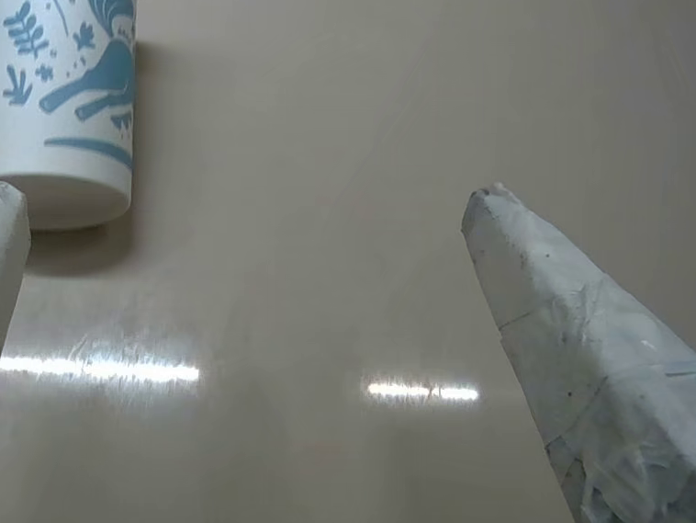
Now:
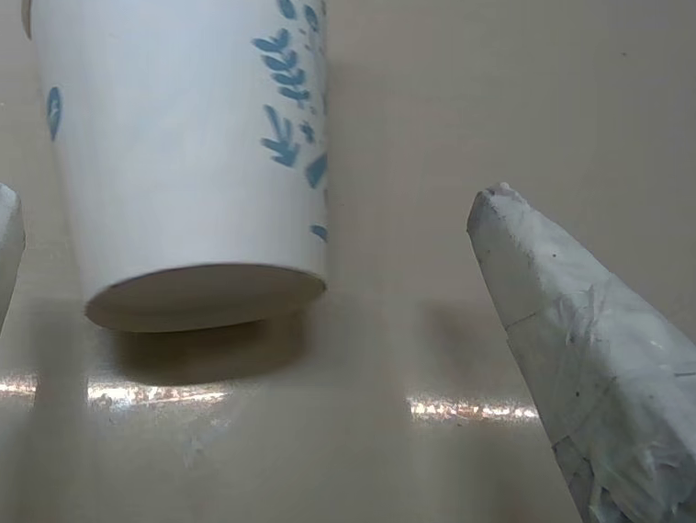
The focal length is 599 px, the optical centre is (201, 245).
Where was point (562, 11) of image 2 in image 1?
[428, 7]
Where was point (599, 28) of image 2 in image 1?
[453, 21]
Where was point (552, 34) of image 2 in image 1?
[417, 24]
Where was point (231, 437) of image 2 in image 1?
[157, 286]
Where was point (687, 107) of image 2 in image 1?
[507, 80]
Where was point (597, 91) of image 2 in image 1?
[444, 67]
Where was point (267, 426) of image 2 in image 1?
[182, 280]
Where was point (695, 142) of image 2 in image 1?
[509, 105]
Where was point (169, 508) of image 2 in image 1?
[112, 328]
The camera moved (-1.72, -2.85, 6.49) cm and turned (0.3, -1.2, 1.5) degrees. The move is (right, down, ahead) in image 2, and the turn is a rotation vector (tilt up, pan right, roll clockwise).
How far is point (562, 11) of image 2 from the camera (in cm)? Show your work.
Match in image 1: (428, 7)
Lens distortion: small
With the camera's turn undone = (428, 7) rotated by (-0.3, 1.2, -1.5) degrees = (436, 3)
Shift in x = 436 − 562 = -126 px
Pixels from centre = 436 − 201 = 235 px
Depth = (focal length × move right − pixels from centre × move ahead) / shift = (599 × (-1.72) − 235 × 6.49) / (-126) = (-1030.28 − 1525.15) / (-126) = -2555.43 / (-126) = 20.3 cm
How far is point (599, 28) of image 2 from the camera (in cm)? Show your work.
Match in image 1: (453, 21)
Lens distortion: small
With the camera's turn undone = (453, 21) rotated by (-0.3, 1.2, -1.5) degrees = (461, 16)
Shift in x = 461 − 599 = -138 px
Pixels from centre = 461 − 201 = 260 px
Depth = (focal length × move right − pixels from centre × move ahead) / shift = (599 × (-1.72) − 260 × 6.49) / (-138) = (-1030.28 − 1687.4) / (-138) = -2717.68 / (-138) = 19.7 cm
